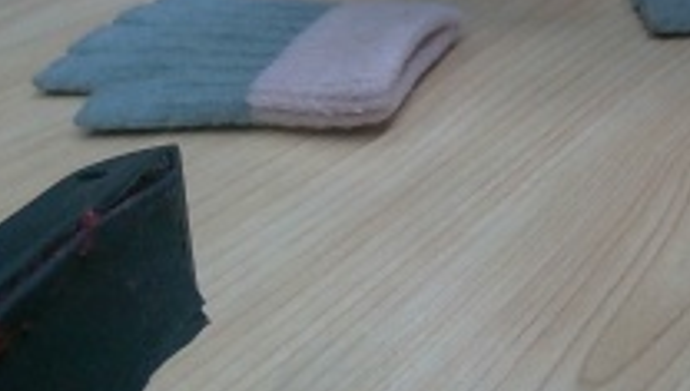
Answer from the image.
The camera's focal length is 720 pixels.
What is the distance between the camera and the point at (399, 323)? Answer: 17.6 centimeters.
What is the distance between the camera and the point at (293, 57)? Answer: 26.9 centimeters.
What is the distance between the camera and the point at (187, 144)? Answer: 25.9 centimeters.
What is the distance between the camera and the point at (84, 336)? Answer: 7.7 centimeters.
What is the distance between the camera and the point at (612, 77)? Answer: 24.7 centimeters.
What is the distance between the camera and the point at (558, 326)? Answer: 16.5 centimeters.
